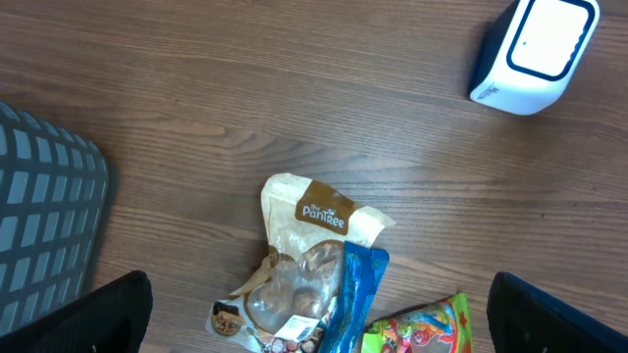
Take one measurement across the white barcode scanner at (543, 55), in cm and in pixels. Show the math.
Real span ≈ 10.8 cm
Edge pixels: (491, 29), (573, 70)
Span in the image = √((573 − 491)² + (70 − 29)²) = 92 px
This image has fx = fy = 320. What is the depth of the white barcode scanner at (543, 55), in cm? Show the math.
Distance from the camera = focal length × real span / span in the image = 320 × 10.8 / 92 = 37.6 cm
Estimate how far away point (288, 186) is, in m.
0.373
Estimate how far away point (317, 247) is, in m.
0.364
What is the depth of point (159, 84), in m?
0.417
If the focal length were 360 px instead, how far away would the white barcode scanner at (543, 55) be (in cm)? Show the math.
Distance from the camera = focal length × real span / span in the image = 360 × 10.8 / 92 = 42.3 cm
